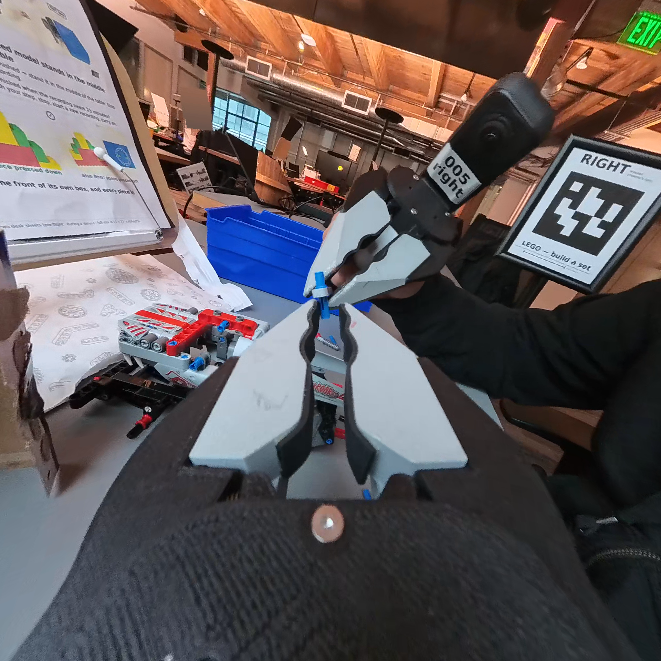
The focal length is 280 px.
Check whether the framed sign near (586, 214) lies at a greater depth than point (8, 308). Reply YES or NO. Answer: YES
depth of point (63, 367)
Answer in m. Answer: 0.207m
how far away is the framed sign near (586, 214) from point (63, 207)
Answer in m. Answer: 0.955m
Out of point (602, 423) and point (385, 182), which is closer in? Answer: Point (385, 182)
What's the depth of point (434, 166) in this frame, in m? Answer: 0.222m
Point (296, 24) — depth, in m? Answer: 4.587m
